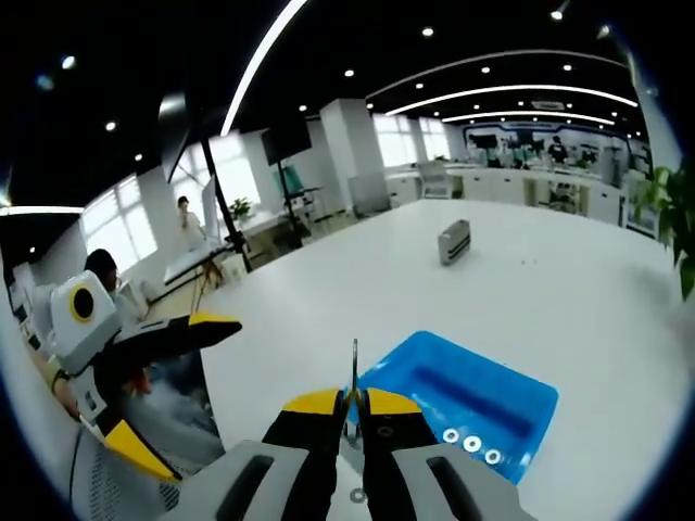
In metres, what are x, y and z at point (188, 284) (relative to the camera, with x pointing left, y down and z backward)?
(2.862, 0.096, -3.332)

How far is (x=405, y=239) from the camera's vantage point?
0.649 m

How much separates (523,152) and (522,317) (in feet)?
17.906

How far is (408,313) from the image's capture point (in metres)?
0.351

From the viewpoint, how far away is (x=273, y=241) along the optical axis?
2.904 metres

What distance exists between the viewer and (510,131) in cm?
341.8

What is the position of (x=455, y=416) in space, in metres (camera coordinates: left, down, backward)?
(-0.103, 0.134, -0.178)

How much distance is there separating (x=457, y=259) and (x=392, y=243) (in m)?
0.218

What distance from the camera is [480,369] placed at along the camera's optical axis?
178 millimetres

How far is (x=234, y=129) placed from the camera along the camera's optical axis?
10.446 feet

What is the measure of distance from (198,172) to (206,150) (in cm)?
346.0

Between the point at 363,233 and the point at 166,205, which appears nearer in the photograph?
the point at 363,233

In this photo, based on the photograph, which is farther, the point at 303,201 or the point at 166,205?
the point at 166,205

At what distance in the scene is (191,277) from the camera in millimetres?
3438

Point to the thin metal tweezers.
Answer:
(355,375)

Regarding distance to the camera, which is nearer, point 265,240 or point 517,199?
point 517,199

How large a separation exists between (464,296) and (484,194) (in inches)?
96.09

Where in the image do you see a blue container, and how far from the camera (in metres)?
(478, 397), 0.183 metres

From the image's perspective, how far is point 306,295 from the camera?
1.583 feet
